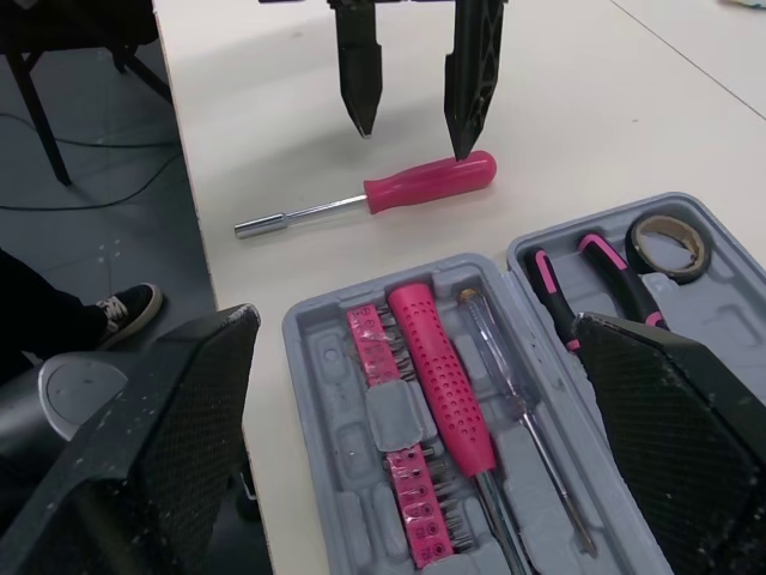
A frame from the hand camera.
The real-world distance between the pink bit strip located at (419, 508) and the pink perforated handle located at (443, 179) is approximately 19.5 centimetres.
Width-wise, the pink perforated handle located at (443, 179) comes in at 2.3 centimetres.
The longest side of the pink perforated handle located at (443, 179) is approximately 8.6 centimetres.
